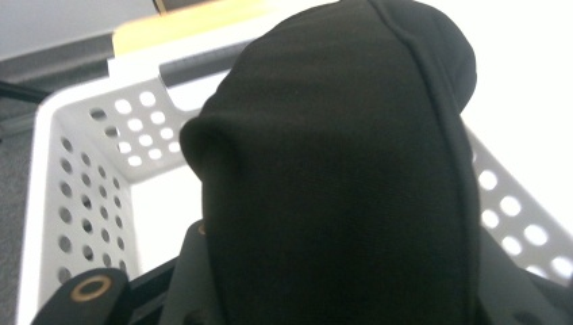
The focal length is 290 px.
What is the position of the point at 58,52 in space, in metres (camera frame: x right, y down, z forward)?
(-0.949, -0.460, 1.210)

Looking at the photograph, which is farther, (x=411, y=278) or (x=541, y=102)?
(x=541, y=102)

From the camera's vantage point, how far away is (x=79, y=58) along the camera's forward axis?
122.5 centimetres

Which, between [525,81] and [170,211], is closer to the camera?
[170,211]

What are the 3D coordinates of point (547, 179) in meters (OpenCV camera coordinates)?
(0.198, 0.013, 0.221)

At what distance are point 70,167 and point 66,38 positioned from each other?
139.1 cm

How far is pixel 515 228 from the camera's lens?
13.8 cm

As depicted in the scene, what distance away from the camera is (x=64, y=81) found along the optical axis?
1197 mm

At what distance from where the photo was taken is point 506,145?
0.24 meters

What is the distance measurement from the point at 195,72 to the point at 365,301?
6.42 inches

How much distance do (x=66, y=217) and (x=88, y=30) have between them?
139.3cm

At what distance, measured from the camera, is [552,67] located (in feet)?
0.93

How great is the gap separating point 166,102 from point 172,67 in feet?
0.08

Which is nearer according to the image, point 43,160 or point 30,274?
point 30,274

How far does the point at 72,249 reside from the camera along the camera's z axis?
13.5 centimetres

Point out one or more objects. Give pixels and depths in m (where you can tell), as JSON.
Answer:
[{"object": "black cloth", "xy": [338, 168]}, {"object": "basket", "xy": [87, 176], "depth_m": 0.170}]

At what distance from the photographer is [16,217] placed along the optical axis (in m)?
0.90

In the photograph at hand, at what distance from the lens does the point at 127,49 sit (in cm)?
34.2
